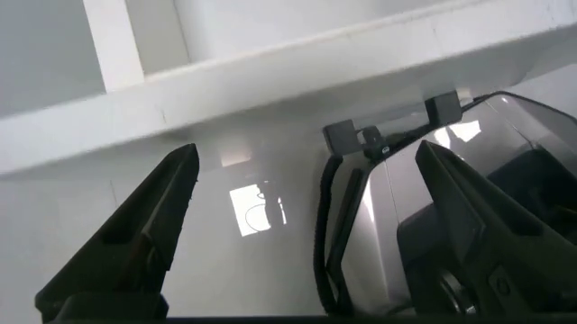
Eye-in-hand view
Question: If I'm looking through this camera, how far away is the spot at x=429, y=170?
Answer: 11.6 centimeters

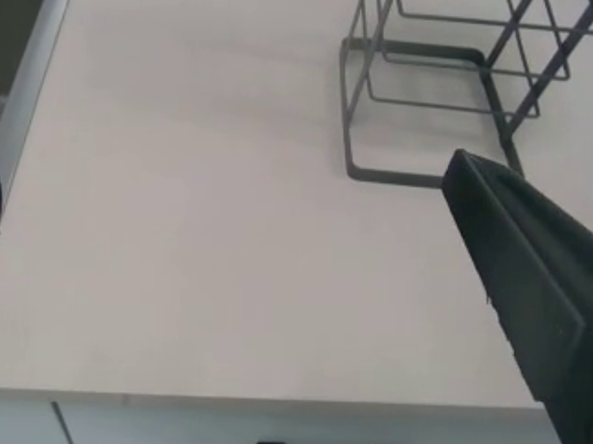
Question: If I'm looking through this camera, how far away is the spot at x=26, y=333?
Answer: 32.0 centimeters

